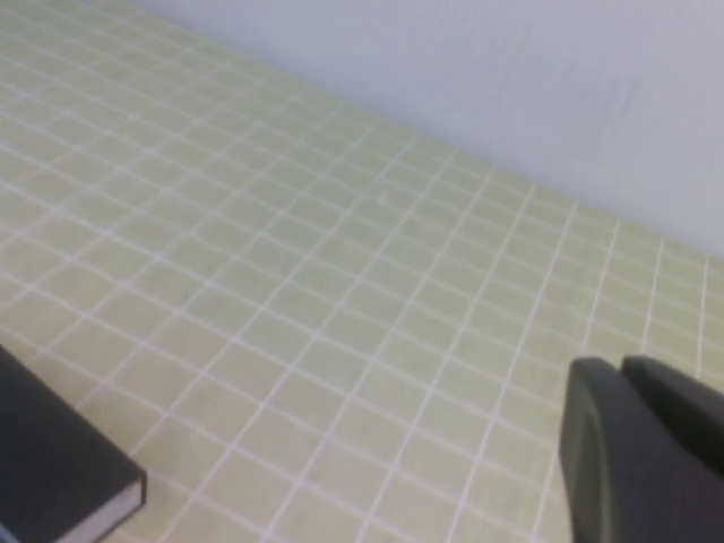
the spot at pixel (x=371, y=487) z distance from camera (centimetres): 45.2
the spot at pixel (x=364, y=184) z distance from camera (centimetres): 72.2
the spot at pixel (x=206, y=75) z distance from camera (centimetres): 83.0
